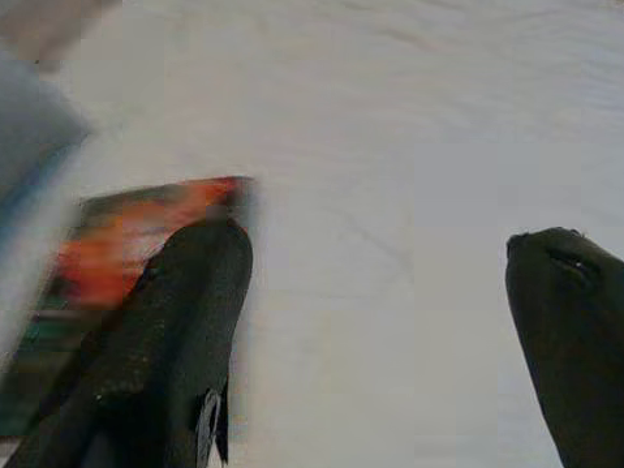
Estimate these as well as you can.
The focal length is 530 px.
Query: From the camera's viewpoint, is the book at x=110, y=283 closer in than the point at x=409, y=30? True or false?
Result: true
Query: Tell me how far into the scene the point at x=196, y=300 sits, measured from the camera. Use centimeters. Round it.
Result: 7 centimeters
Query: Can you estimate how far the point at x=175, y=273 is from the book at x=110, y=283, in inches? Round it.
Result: 12 inches
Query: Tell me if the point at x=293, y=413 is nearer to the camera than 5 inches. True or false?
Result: false
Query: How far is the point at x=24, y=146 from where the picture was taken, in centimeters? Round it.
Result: 44 centimeters
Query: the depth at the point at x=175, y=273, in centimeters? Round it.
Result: 8 centimeters
